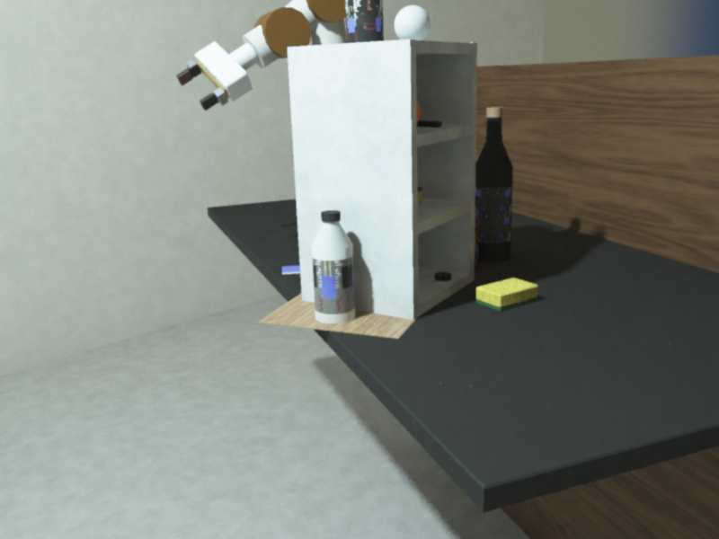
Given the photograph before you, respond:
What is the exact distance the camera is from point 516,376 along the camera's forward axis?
2.827 ft

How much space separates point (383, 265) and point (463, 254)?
22.5cm

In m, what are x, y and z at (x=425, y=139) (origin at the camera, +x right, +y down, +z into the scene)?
(0.100, -0.196, 1.035)

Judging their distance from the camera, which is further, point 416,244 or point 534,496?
point 416,244

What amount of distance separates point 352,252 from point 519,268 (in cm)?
41.9

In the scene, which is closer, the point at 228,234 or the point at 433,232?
the point at 433,232

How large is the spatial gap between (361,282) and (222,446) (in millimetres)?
1677

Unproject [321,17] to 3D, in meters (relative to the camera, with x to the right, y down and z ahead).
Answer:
(-0.075, -0.496, 1.351)

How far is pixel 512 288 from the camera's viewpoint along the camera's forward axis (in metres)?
1.118

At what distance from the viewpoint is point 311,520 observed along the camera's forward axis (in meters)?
2.119

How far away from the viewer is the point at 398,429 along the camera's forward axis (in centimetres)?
264.2

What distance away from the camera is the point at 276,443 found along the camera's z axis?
8.447ft

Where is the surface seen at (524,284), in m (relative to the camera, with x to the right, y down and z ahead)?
(0.274, 0.025, 1.140)

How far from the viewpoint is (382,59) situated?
0.989 m

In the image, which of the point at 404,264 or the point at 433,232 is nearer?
the point at 404,264

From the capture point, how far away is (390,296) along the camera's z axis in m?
1.084

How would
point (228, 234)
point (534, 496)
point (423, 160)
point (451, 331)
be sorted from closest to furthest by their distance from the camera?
point (534, 496) → point (451, 331) → point (423, 160) → point (228, 234)

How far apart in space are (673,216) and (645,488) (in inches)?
24.16

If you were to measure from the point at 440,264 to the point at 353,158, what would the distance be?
0.314 metres

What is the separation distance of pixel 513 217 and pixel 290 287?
2.515 feet

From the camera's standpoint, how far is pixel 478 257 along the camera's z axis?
1389 mm

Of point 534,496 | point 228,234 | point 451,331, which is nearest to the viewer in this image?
point 534,496

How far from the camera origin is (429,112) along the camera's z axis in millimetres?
1210
